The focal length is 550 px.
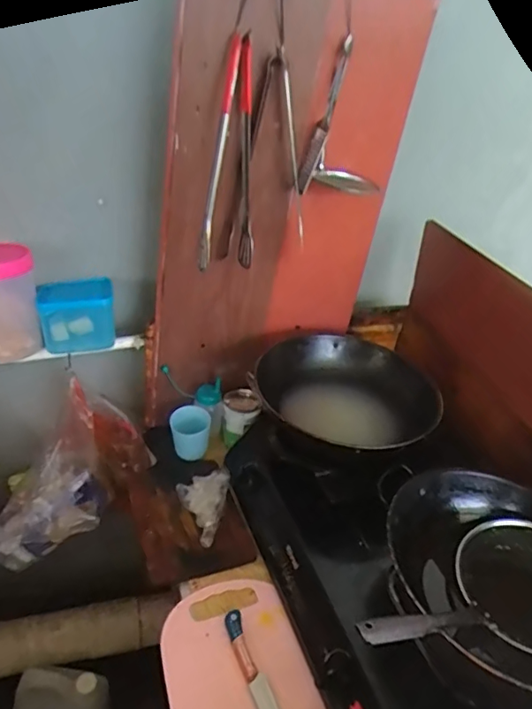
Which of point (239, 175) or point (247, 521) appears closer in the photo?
point (239, 175)

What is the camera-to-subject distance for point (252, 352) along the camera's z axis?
1074mm

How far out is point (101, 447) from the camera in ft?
3.72

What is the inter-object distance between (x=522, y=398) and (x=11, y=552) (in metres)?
1.02

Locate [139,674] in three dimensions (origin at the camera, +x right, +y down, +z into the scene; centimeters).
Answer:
(-28.4, 71.8, 122.7)

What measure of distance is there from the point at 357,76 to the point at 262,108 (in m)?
0.15

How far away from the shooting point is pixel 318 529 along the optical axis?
2.901ft

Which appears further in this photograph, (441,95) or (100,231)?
(100,231)

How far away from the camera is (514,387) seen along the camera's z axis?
102.9 centimetres

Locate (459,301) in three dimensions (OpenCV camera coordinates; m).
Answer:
(0.369, -0.102, 1.047)

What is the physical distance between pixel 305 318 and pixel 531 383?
43.5cm

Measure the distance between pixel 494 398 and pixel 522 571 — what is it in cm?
36.8

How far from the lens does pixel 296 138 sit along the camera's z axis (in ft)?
2.67

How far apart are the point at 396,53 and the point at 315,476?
657 mm

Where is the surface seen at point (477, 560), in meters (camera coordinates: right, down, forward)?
(0.304, 0.295, 0.786)

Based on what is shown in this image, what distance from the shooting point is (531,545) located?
2.517 ft

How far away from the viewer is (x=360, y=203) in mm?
877

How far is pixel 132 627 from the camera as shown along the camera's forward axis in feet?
4.05

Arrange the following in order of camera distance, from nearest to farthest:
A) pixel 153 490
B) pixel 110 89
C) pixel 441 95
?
pixel 110 89
pixel 441 95
pixel 153 490

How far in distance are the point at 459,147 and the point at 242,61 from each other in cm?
50.6

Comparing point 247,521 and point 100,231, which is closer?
point 247,521

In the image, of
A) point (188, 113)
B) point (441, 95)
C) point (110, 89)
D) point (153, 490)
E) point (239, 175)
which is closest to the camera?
point (110, 89)

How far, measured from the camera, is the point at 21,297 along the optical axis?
2.958 feet
